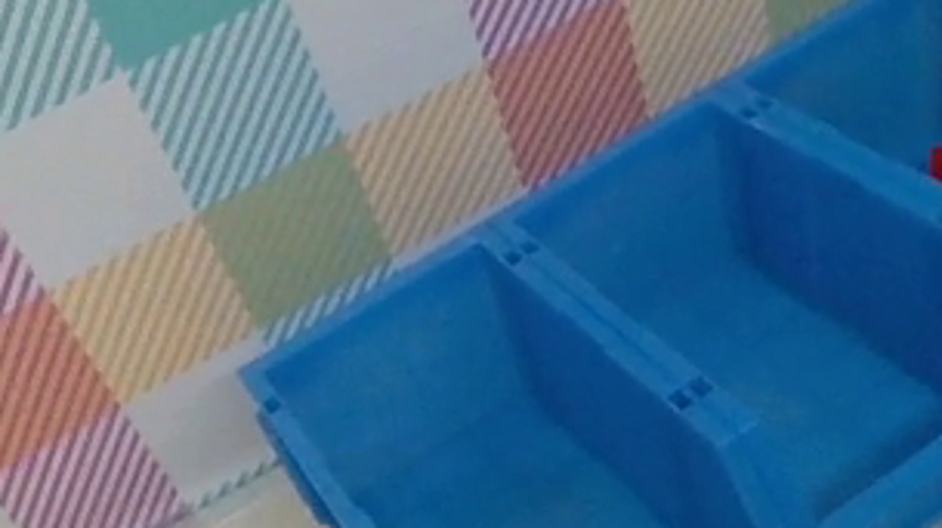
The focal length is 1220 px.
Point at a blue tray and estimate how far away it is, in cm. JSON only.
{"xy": [606, 436], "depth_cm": 61.5}
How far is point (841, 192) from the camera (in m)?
0.594
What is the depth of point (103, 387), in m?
0.673
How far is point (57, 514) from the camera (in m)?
0.706
